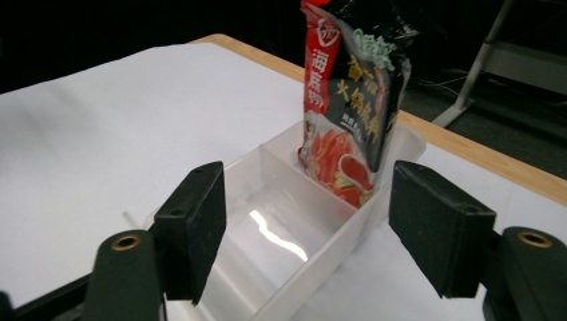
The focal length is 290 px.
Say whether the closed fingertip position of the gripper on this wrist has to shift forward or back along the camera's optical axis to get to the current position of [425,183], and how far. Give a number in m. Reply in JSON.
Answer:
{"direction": "back", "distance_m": 0.032}

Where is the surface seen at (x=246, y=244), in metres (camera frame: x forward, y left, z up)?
(0.288, 0.036, -0.083)

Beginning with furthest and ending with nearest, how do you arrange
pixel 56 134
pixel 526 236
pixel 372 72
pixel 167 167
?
1. pixel 56 134
2. pixel 167 167
3. pixel 372 72
4. pixel 526 236

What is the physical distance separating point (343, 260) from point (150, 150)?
28.5cm

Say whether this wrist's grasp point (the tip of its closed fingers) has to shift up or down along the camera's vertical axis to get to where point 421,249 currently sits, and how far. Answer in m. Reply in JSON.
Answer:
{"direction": "down", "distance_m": 0.018}

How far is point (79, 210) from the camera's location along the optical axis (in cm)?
31.9

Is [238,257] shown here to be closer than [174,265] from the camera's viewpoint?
No

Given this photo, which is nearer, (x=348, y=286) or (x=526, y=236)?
(x=526, y=236)

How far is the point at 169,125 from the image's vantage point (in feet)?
1.420

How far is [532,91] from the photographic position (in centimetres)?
161.2

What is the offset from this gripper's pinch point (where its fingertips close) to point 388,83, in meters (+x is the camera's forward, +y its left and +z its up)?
(0.087, -0.064, 0.059)

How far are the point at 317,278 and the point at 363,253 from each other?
0.238ft

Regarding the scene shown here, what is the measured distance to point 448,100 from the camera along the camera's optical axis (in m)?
1.656

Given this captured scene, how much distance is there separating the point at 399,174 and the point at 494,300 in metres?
0.040

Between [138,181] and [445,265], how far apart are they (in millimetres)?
354

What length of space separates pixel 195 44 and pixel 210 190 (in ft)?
2.126

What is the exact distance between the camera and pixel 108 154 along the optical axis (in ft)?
1.264

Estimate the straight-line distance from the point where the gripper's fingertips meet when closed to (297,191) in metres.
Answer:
0.192

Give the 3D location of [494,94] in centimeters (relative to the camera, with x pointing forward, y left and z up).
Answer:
(169.0, -123.7, 38.7)

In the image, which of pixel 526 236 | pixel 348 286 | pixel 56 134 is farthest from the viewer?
pixel 56 134

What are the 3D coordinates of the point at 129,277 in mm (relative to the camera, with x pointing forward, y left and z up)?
(54, 29, -22)

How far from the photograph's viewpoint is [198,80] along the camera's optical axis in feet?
1.740

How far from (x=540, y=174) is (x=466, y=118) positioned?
1330 mm

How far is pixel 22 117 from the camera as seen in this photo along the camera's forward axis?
445 mm

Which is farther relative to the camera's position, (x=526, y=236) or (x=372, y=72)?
(x=372, y=72)

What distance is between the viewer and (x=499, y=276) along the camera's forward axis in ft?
0.203

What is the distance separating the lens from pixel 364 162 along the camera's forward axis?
9.93 inches
